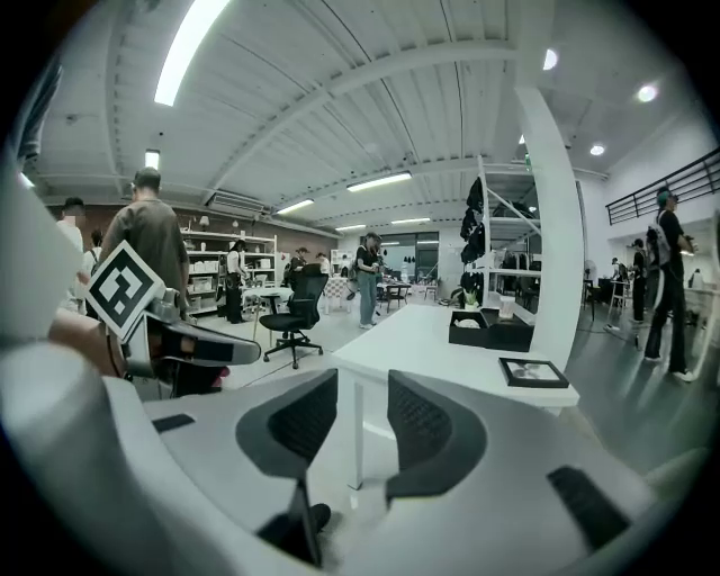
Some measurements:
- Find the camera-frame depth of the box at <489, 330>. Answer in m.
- 0.44 m
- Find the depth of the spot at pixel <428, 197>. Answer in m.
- 4.05 m
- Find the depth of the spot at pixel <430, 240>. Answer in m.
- 5.12 m
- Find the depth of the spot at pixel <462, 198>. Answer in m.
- 3.84 m
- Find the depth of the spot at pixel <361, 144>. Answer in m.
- 2.21 m
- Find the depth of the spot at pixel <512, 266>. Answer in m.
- 4.51 m
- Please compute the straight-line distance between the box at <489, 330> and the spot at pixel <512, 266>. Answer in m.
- 6.13 m
